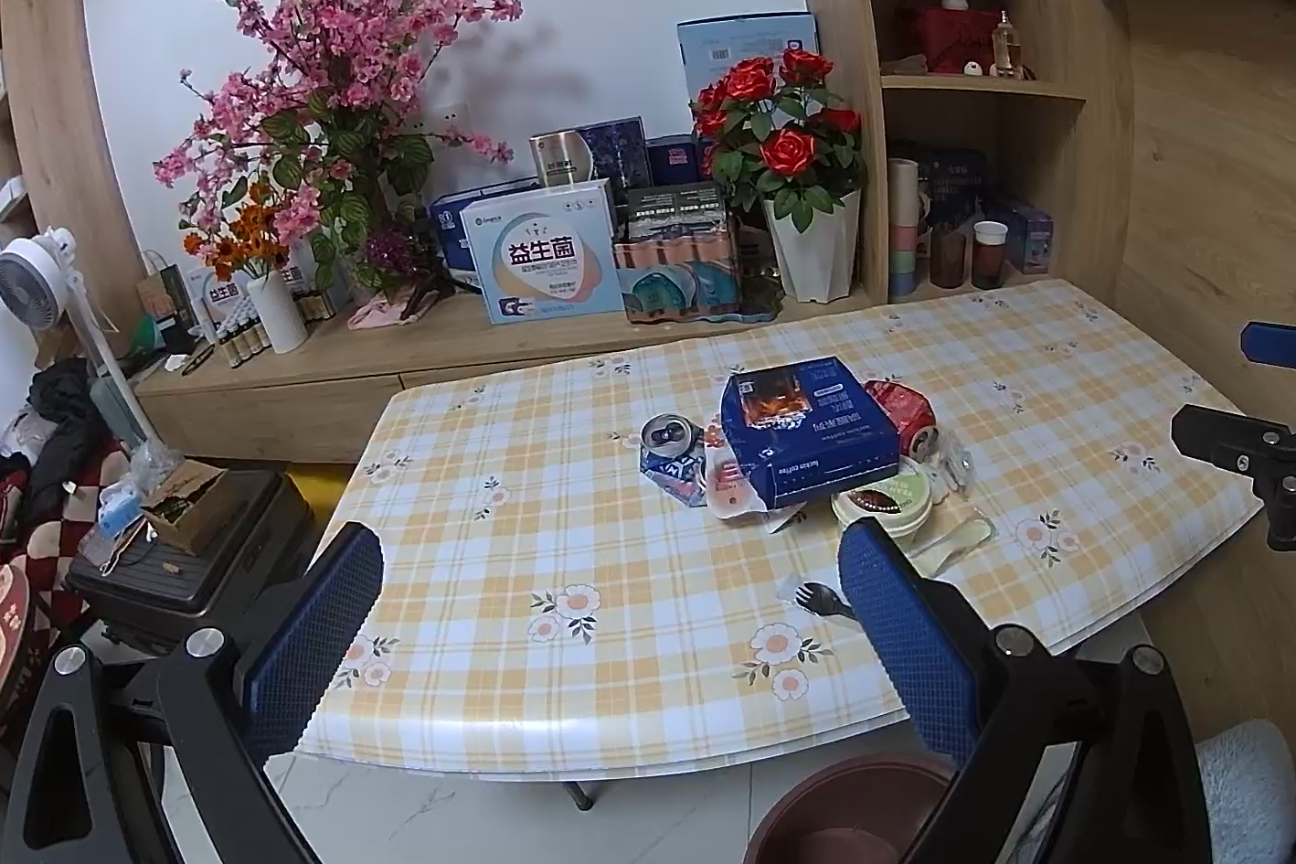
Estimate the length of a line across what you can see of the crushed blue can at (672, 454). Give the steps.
True span ≈ 8.8 cm
Endpoints: (672, 414), (672, 496)
Span in pixels = 496 - 414 = 82 px
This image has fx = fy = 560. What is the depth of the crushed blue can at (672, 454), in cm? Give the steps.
Distance = focal length * true span / span in pixels = 560 * 8.8 / 82 = 60.1 cm
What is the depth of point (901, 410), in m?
0.522
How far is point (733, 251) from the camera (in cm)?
87.4
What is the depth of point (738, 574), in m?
0.448
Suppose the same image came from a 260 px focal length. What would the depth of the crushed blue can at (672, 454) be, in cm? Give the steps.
Distance = focal length * true span / span in pixels = 260 * 8.8 / 82 = 27.9 cm
